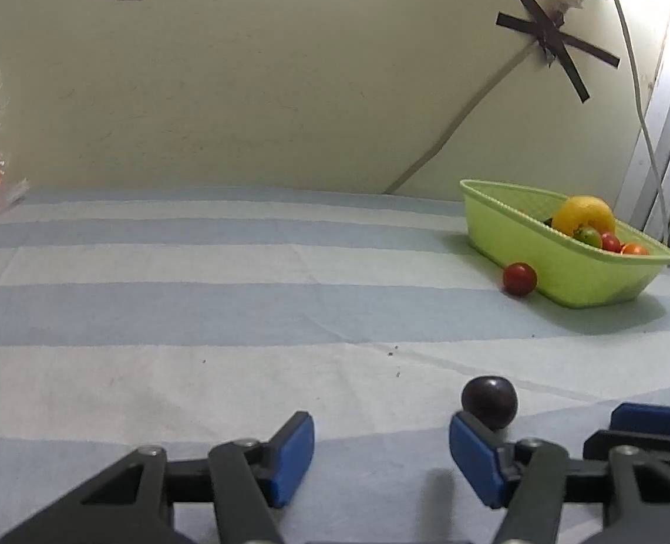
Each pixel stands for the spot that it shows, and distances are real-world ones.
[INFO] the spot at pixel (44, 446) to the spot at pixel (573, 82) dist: 69.6 centimeters
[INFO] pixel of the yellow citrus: (588, 214)
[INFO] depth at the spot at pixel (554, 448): 9.1 centimeters
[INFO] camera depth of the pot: not in this picture
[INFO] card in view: no
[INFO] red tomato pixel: (520, 279)
